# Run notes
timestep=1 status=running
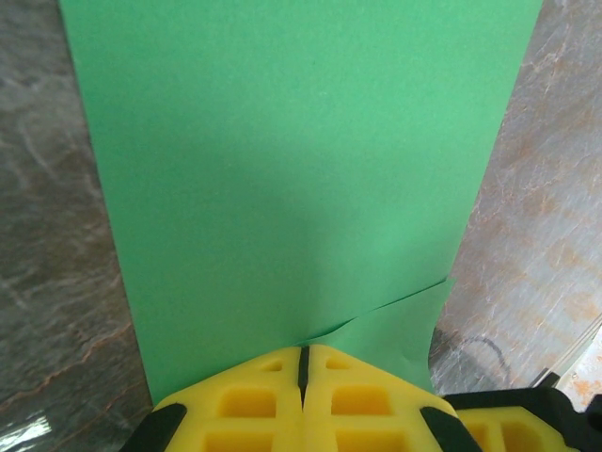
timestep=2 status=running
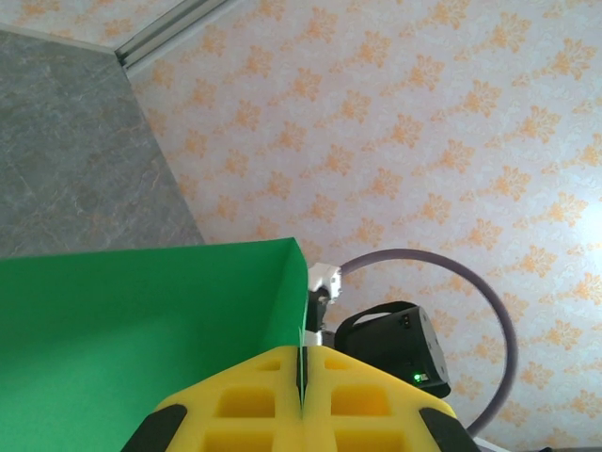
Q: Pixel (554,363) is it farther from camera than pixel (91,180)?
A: yes
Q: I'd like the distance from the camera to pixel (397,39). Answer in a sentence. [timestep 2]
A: It's 22.9 inches away.
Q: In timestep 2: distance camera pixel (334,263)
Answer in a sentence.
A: I'd estimate 28.0 inches.
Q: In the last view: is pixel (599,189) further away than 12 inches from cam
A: yes
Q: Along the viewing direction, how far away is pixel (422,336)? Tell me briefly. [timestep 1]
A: About 5.2 inches from the camera.
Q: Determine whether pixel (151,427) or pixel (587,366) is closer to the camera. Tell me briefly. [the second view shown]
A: Pixel (151,427), by the look of it.
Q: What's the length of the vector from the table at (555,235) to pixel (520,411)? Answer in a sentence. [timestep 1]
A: It's about 4.7 inches.
